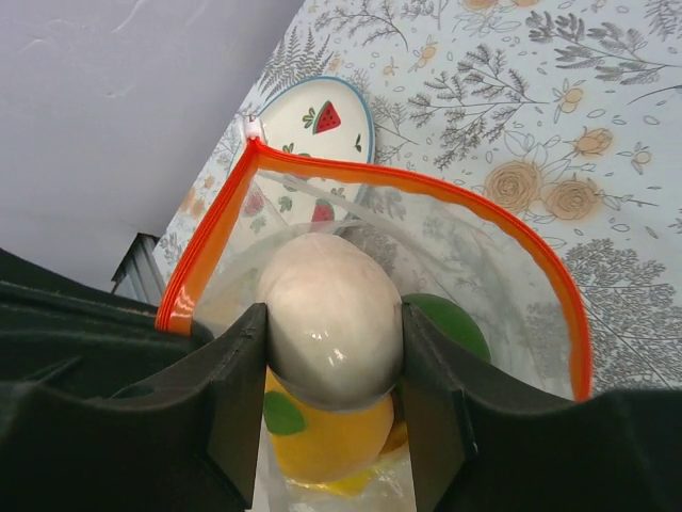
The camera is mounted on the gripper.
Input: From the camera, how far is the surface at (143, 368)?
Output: The camera is 13.0 centimetres from the surface at (143, 368).
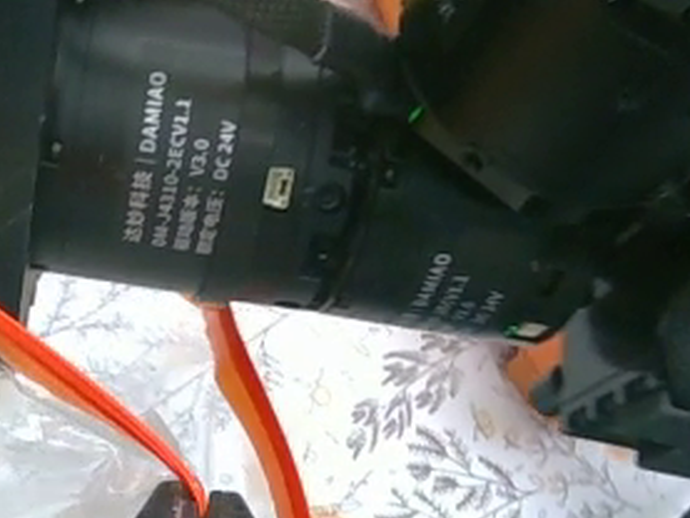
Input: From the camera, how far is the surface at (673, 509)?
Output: The camera is 56.2 centimetres from the surface at (673, 509).
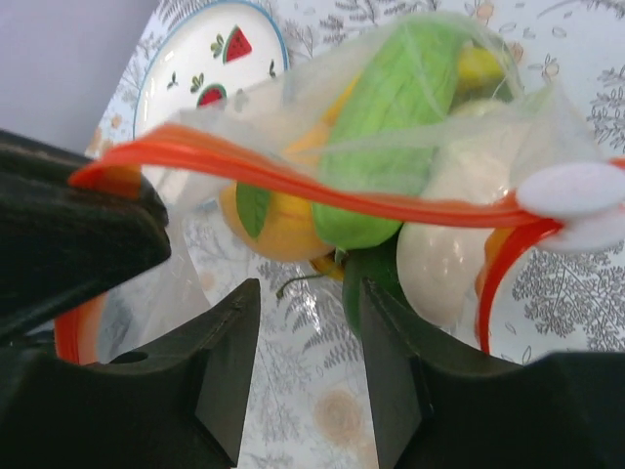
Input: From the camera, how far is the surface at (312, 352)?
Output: The camera is 30.2 centimetres from the surface at (312, 352).
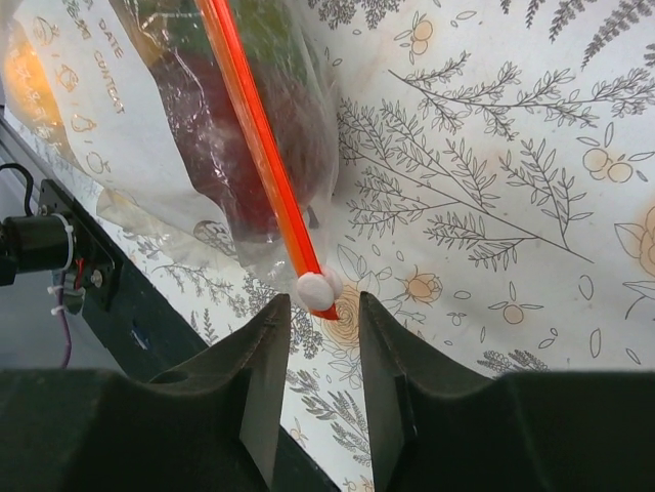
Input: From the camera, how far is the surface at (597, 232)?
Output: The camera is 17.0 centimetres from the surface at (597, 232).
